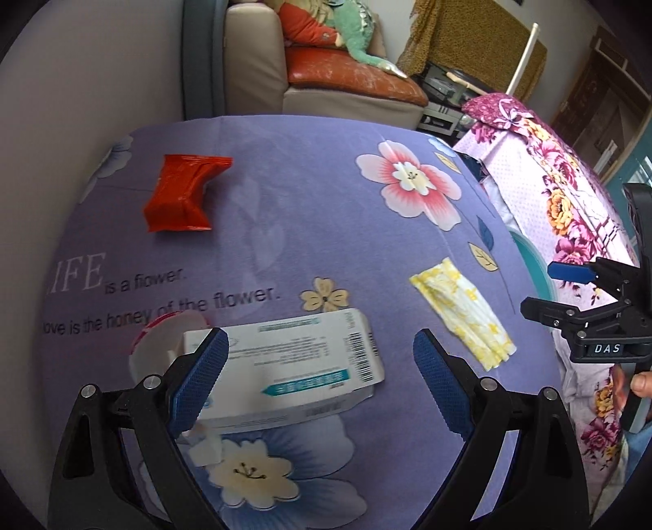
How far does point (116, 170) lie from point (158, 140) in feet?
0.252

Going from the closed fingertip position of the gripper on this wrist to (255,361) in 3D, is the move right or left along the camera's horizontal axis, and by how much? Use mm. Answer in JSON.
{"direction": "left", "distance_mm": 40}

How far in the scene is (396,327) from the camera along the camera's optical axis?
0.675 ft

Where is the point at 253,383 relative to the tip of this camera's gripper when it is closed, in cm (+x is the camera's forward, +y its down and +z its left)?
(1.0, 3.9, 4.1)

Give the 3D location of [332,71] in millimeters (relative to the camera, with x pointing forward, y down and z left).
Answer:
(742, -737, -50)

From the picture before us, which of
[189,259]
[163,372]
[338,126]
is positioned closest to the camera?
[163,372]

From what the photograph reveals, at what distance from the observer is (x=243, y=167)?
0.265 metres

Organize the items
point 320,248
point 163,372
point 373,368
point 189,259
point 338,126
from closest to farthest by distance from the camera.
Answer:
point 163,372 < point 373,368 < point 189,259 < point 320,248 < point 338,126

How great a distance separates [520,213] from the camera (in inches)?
20.96

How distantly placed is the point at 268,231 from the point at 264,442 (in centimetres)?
18.0

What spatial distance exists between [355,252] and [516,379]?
24.1 centimetres

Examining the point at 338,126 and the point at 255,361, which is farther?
the point at 338,126

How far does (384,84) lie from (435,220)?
0.880 metres

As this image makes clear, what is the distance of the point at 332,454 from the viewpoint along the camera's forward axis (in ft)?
0.472

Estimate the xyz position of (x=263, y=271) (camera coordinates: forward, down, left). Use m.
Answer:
(0.209, 0.006, 0.048)

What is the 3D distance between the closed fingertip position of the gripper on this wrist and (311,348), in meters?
0.036

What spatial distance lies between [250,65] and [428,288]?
2.910 ft

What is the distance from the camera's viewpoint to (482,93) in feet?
3.252

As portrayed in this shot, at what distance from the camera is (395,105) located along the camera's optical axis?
2.882 ft

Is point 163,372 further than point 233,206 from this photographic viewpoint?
No

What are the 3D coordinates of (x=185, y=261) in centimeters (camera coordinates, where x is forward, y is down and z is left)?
(19.9, -0.3, 11.8)

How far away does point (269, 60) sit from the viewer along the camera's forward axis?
633 millimetres

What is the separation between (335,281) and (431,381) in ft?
0.449

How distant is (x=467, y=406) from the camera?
2.42 inches

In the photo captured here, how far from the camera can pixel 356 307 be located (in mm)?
209

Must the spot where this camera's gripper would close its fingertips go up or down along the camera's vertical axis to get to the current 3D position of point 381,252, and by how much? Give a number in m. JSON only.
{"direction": "up", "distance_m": 0.047}

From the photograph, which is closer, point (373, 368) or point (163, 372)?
point (163, 372)
